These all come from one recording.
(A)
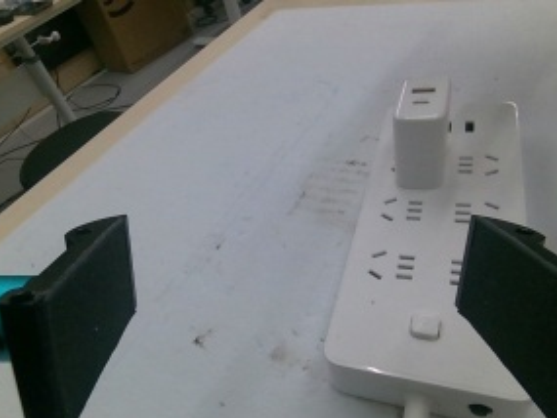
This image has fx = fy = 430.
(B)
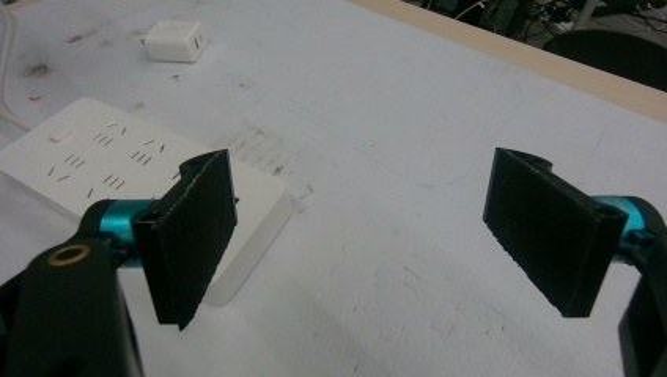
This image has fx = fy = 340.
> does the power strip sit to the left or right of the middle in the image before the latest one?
right
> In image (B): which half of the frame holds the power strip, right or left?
left
